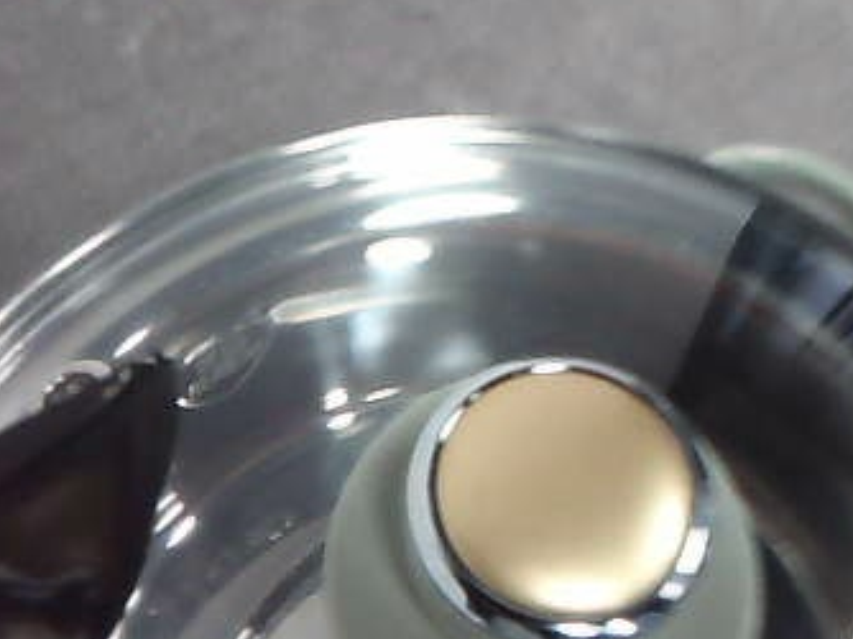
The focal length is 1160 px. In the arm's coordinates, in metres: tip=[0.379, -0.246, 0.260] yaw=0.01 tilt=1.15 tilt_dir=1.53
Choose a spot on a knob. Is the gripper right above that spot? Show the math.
Knob: at (558, 494)
Where the gripper would land: (536, 571)
Gap right in the image ≈ 0.003 m
Gap up in the image ≈ 0.011 m
Image right, in the arm's axes = (cos(yaw), sin(yaw)) = (cos(0.01), sin(0.01)) = (1.000, 0.010)
Image up, in the arm's axes = (-sin(yaw), cos(yaw)) = (-0.010, 1.000)
Move = gap right × image right + gap up × image up = 0.003 × (1.000, 0.010) + 0.011 × (-0.010, 1.000) = (0.003, 0.011) m
Target = tip + move = (0.379, -0.246) + (0.003, 0.011) = (0.382, -0.235) m
Length of the move = √(0.003² + 0.011²) = 0.011 m
Lined up (within 0.02 m)? 0.011 < 0.02, so yes
